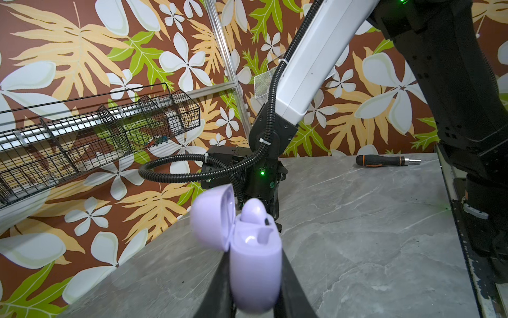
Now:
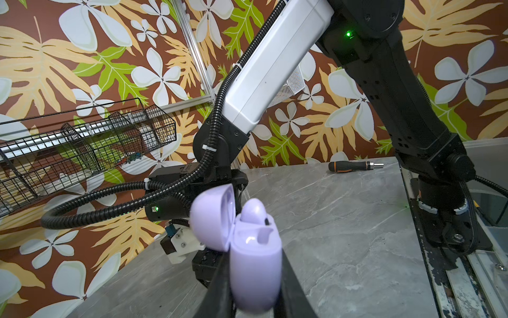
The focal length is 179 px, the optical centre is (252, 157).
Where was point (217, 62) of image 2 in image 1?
[242, 47]
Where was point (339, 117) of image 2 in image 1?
[371, 107]
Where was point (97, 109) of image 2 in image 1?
[128, 93]
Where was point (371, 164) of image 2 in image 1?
[405, 159]
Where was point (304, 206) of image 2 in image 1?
[327, 200]
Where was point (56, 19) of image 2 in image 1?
[92, 4]
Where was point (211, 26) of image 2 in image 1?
[237, 8]
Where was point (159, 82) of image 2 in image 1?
[185, 67]
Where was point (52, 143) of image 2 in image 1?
[90, 124]
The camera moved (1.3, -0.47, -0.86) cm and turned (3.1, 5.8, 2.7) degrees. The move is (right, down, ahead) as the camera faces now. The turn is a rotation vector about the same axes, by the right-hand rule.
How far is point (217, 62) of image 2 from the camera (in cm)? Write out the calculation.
Match in image 1: (242, 47)
Lens distortion: small, but non-square pixels can throw off triangulation
Depth: about 85.5 cm
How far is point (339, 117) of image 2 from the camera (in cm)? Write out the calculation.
Match in image 1: (371, 107)
Lens distortion: small
Without the rotation = (371, 107) rotated by (-3.1, -5.8, -2.7) degrees = (343, 115)
Parallax in x = 343 - 339 = 4 px, too small to triangulate
Depth: about 66.7 cm
